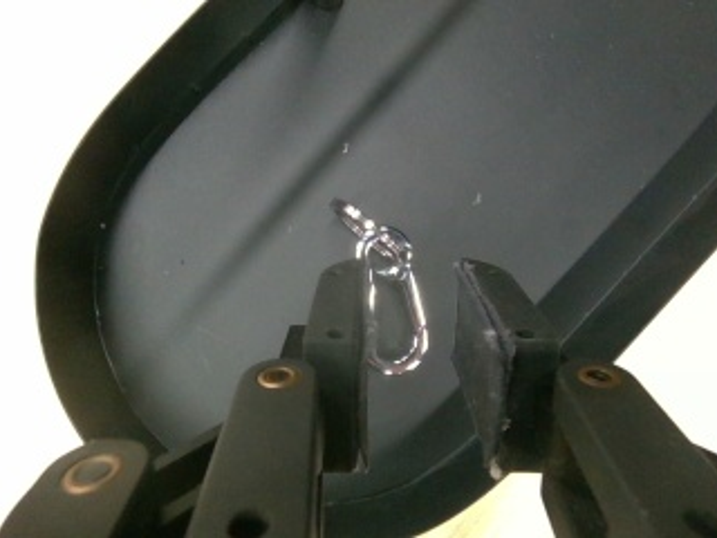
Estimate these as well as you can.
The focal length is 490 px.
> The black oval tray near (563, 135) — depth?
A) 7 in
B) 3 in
A
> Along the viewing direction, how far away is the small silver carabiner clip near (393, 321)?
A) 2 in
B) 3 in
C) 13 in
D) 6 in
D
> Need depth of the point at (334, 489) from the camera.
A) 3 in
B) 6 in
B
